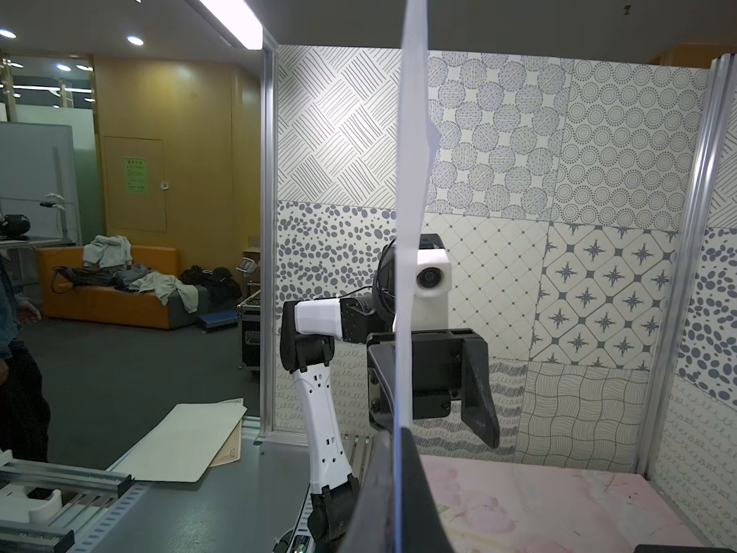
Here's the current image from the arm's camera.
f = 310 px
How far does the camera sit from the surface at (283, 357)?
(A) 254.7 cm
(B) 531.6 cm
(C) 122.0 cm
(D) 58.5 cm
(D) 58.5 cm
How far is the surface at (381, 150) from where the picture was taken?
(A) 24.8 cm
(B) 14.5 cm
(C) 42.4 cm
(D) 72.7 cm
(D) 72.7 cm
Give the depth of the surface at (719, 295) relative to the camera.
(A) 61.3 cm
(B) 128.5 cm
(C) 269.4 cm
(A) 61.3 cm
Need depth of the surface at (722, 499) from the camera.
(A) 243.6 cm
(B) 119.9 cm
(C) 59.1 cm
(C) 59.1 cm
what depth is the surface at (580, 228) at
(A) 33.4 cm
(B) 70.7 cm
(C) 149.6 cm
(B) 70.7 cm
